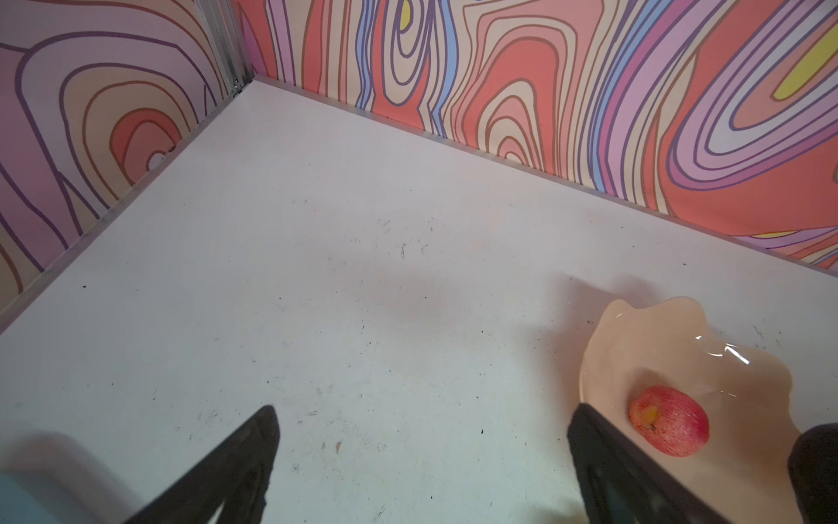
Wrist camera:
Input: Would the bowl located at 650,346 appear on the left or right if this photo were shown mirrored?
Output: left
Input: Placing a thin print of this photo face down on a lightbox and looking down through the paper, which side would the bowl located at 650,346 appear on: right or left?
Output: left
